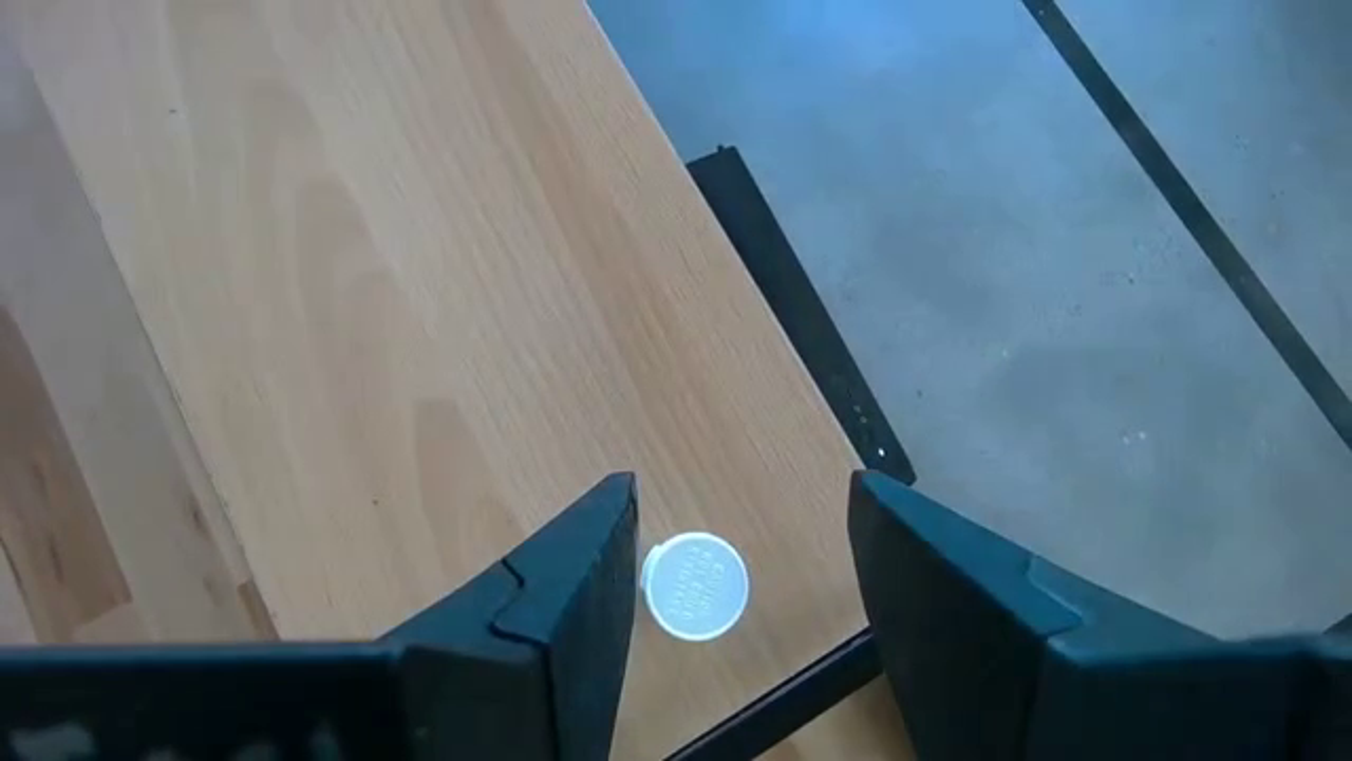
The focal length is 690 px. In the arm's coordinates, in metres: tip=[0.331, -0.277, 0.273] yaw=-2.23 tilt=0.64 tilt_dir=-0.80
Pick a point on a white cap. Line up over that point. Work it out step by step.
White cap: pixel (691, 578)
Spot straight below the gripper: (705, 526)
Gap right in the picture ≈ -0.003 m
Gap up in the picture ≈ -0.012 m
Picture right, in the arm's axes = (cos(yaw), sin(yaw)) = (cos(-2.23), sin(-2.23)) = (-0.612, -0.790)
Picture up, in the arm's axes = (-sin(yaw), cos(yaw)) = (0.790, -0.612)
Move = gap right × picture right + gap up × picture up = -0.003 × (-0.612, -0.790) + (-0.012) × (0.790, -0.612) = (-0.008, 0.010) m
Goal = tip + move = (0.331, -0.277) + (-0.008, 0.010) = (0.323, -0.267) m
Distance to move = √((-0.008)² + 0.010²) = 0.013 m
Already lined up (within 0.02 m)? 0.013 < 0.02, so yes
